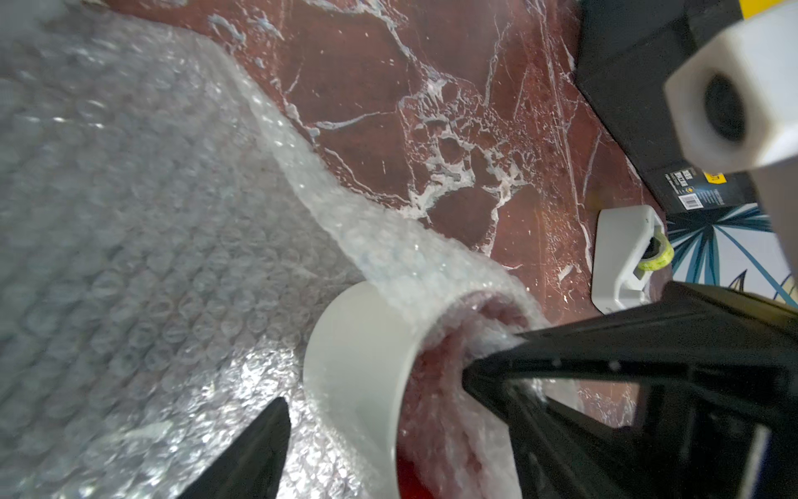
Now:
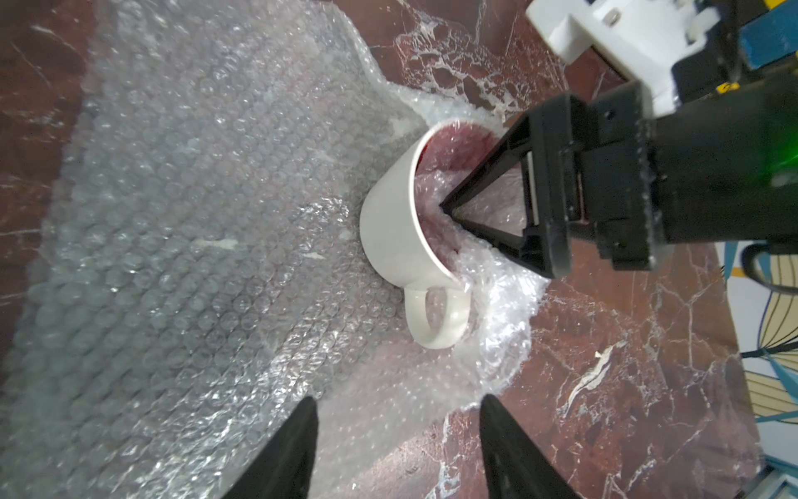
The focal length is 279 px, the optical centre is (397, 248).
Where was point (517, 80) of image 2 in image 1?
[523, 148]
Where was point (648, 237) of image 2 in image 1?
moved
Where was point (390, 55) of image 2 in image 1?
[391, 125]
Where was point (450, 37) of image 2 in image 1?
[459, 99]
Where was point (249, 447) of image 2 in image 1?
out of view
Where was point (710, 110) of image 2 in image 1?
moved
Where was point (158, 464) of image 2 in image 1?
out of view
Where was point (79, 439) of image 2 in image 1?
out of view
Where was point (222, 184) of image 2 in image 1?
[150, 339]
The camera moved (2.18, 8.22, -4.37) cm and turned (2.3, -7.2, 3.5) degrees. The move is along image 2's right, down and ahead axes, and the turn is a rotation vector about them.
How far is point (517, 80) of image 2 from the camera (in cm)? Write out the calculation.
In image 1: (523, 148)
Lens distortion: small, but non-square pixels can throw off triangulation
Depth by eye ≈ 30.6 cm
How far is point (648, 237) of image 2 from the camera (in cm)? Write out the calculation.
In image 1: it moved, so can't triangulate
Depth by eye ≈ 10.0 cm
